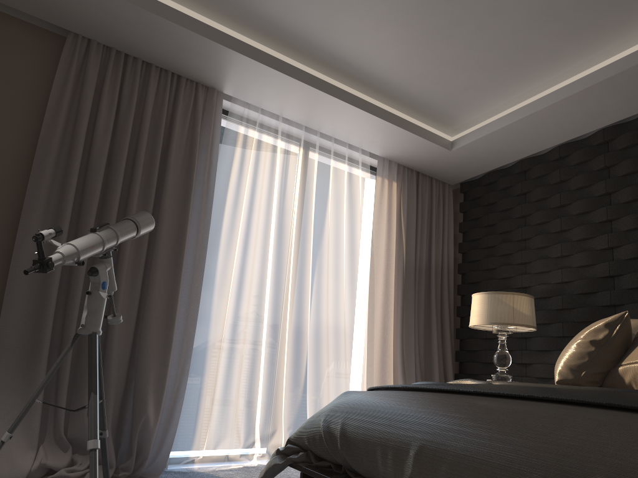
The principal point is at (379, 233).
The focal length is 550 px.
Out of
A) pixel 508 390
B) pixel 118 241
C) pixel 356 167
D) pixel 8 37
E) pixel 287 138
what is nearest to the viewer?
pixel 508 390

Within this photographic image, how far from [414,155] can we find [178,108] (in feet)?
6.57

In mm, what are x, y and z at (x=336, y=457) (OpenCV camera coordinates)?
(-162, 850, 2081)

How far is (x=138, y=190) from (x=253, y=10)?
1.28 m

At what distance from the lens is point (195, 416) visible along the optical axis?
3442 mm

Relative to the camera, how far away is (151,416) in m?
3.04

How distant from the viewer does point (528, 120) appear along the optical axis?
13.1 ft

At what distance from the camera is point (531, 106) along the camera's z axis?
153 inches

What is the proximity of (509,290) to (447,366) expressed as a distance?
92cm

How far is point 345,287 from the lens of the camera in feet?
14.6

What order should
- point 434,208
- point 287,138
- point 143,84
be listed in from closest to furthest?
point 143,84 < point 287,138 < point 434,208

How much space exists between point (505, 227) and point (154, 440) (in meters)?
3.08

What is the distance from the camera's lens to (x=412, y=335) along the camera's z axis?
4.67 m

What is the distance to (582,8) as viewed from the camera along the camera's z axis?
9.98ft

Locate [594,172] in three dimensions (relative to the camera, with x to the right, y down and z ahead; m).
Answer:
(1.58, -0.45, 4.02)

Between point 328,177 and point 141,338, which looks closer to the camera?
point 141,338

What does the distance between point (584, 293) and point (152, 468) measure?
3011mm

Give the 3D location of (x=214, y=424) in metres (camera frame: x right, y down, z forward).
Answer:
(-1.08, 1.25, 3.58)

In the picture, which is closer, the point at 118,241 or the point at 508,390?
the point at 508,390

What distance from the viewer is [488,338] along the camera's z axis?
4.67 meters

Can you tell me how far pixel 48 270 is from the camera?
2236 millimetres

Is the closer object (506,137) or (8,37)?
(8,37)

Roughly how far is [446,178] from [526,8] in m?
2.30
